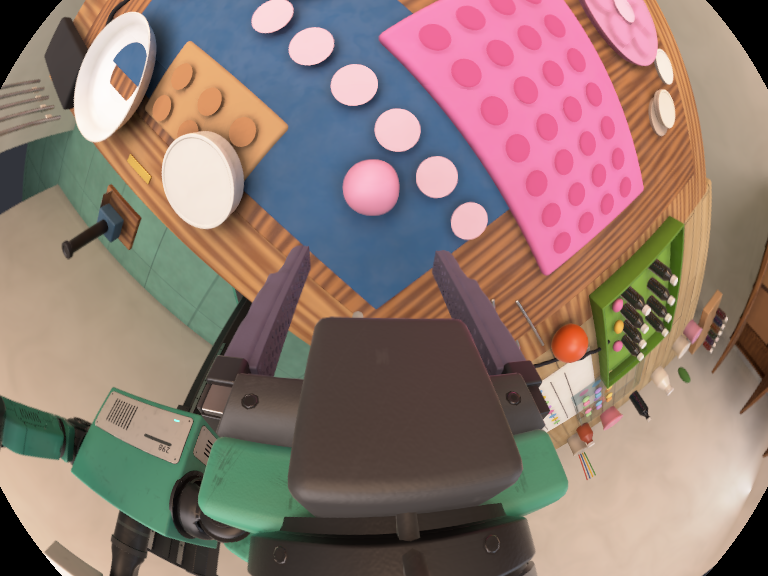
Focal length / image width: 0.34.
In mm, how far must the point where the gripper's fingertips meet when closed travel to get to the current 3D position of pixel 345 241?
238

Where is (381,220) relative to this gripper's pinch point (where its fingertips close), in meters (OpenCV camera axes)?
(0.004, -0.082, 0.211)

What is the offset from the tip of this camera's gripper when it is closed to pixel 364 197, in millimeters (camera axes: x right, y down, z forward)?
(-17, -95, 147)

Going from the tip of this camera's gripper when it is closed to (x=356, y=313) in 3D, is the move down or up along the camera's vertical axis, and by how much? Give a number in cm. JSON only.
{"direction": "down", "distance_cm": 2.4}

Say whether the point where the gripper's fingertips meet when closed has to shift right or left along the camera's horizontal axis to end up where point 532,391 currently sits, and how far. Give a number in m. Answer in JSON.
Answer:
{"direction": "right", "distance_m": 0.057}

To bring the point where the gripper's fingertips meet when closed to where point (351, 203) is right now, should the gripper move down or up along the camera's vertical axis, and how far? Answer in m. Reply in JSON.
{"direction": "up", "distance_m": 0.092}

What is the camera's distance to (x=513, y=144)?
306 mm

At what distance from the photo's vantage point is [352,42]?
234mm

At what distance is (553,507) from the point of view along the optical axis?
49.63 inches

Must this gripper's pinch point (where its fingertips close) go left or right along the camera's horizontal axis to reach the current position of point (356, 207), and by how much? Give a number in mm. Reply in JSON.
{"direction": "left", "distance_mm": 29}

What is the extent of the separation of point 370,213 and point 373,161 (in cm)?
7.0

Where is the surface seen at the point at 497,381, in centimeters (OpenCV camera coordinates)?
(3.1, 2.6, 6.4)

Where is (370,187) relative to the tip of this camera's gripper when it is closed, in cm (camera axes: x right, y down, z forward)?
(-0.9, -10.7, 14.1)

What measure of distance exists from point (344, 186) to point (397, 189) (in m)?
0.070

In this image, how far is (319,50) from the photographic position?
227 millimetres

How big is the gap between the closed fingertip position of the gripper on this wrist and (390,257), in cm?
24.7

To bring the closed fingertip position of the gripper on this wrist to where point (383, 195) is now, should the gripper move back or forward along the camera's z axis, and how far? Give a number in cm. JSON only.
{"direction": "forward", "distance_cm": 14.8}

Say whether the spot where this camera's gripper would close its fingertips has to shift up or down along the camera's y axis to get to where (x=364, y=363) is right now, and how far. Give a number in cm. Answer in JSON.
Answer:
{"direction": "down", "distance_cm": 3.1}

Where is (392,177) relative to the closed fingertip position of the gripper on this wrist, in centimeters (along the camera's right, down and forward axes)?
(1.8, -12.3, 14.6)

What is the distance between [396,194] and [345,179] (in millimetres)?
71
